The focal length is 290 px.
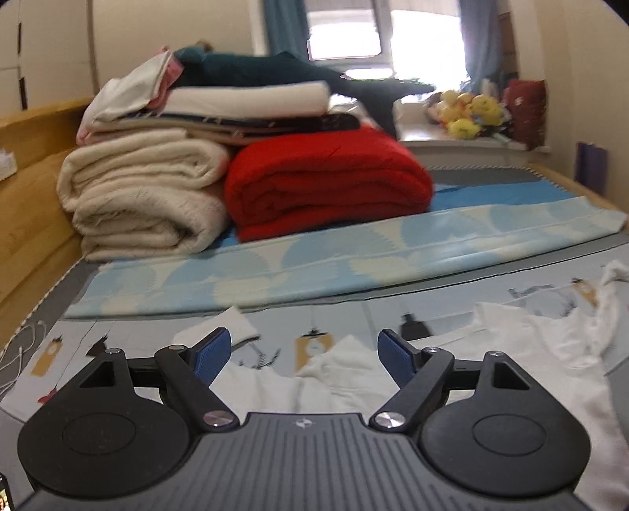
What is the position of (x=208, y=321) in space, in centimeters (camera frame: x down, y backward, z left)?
(11.8, -55.4, 19.4)

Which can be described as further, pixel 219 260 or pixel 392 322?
pixel 219 260

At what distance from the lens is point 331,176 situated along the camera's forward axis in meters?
0.724

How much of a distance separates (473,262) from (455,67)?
196.1 cm

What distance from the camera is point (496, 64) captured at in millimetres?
1263

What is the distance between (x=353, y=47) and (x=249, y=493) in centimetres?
229.5

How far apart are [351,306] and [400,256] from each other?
19.1cm

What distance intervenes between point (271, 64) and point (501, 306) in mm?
929

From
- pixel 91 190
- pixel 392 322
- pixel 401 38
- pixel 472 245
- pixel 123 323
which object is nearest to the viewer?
pixel 392 322

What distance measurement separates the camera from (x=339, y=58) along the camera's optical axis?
166.7 centimetres

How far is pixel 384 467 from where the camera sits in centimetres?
4.4

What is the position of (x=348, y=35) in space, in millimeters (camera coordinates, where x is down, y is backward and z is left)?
(-1631, -1613, -308)

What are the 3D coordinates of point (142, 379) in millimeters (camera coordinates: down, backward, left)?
(40, -84, 56)

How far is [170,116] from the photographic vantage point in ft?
2.322

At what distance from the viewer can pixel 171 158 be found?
0.737 meters

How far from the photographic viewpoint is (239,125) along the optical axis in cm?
74.8

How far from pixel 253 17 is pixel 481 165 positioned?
1.288 meters

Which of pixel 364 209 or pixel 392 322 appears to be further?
pixel 364 209

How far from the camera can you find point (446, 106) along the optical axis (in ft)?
4.118

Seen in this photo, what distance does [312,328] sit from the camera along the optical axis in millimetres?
513

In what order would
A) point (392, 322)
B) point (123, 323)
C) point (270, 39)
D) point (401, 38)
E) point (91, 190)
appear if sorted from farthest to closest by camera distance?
point (401, 38) > point (270, 39) > point (91, 190) > point (123, 323) > point (392, 322)

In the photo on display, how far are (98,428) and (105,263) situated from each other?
3.244 feet

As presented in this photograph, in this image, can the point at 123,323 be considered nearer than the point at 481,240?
Yes
